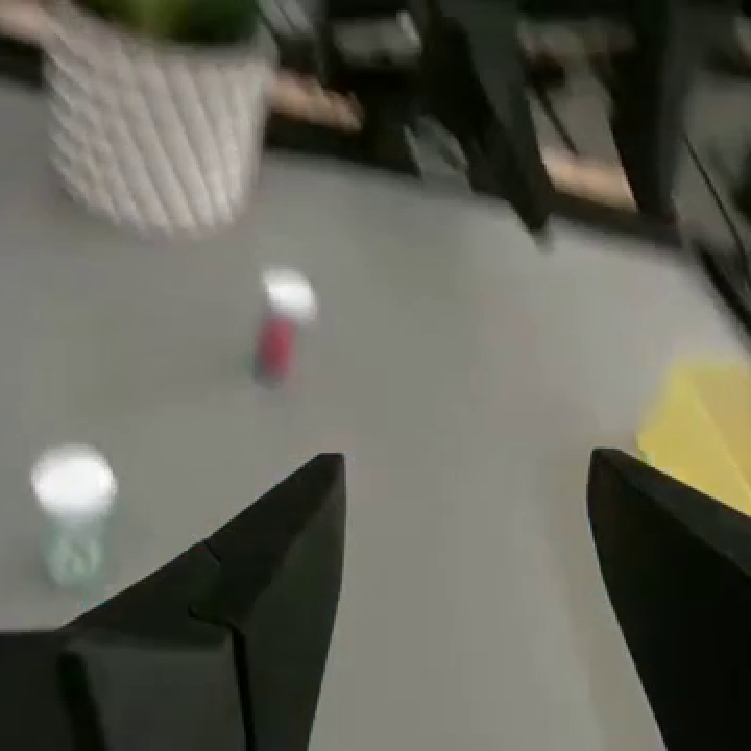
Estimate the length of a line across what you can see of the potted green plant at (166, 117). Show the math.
True size ≈ 12.9 cm
Endpoints: (51, 117), (265, 117)
Size in pixels = 265 − 51 = 214 px
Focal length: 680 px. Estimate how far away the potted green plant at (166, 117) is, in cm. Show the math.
Depth = focal length × true size ÷ size in pixels = 680 × 12.9 ÷ 214 = 41.0 cm
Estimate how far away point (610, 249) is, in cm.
64.9
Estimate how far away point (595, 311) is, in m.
0.558
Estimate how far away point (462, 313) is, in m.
0.492
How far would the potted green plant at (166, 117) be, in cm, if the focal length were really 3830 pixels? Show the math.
Depth = focal length × true size ÷ size in pixels = 3830 × 12.9 ÷ 214 = 230.9 cm
